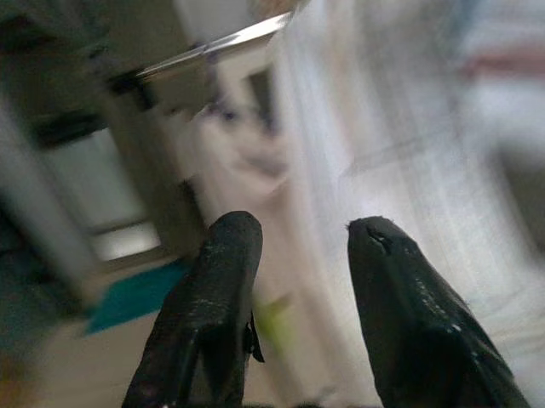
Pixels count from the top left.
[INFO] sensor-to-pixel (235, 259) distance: 7.3 centimetres.
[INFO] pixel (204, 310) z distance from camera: 6.1 centimetres.
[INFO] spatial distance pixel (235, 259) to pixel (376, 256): 3.1 centimetres.
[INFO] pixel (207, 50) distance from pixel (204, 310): 43.8 centimetres.
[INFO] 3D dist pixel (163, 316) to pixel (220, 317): 1.1 centimetres.
